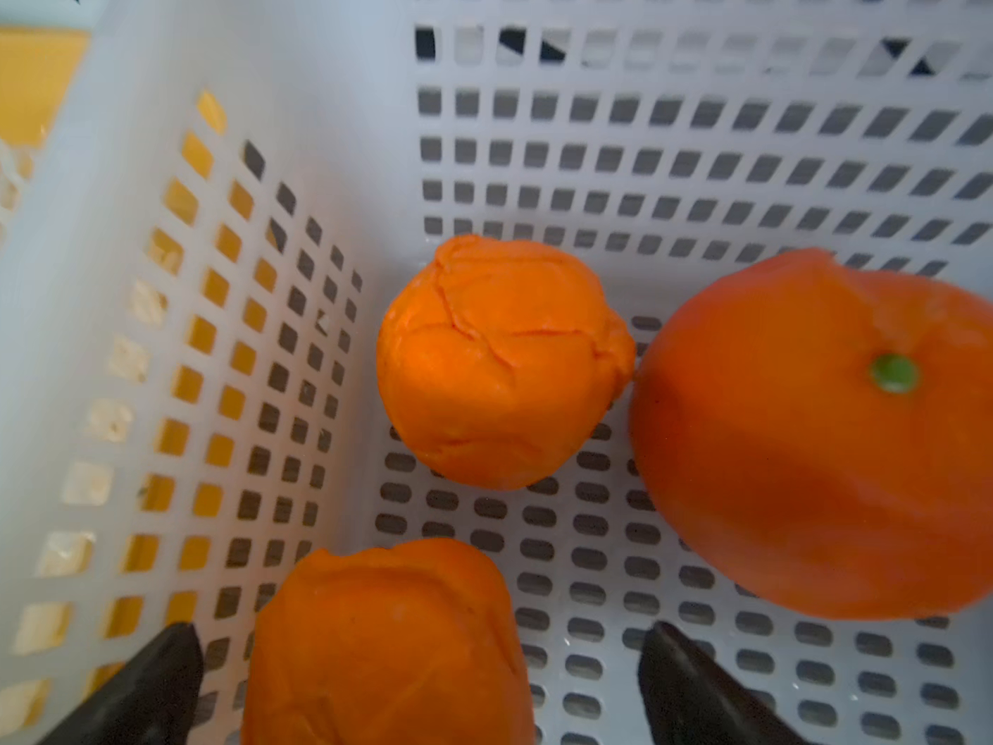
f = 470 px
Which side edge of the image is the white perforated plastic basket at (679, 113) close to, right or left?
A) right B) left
A) right
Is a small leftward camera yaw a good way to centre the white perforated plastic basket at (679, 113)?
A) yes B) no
B) no
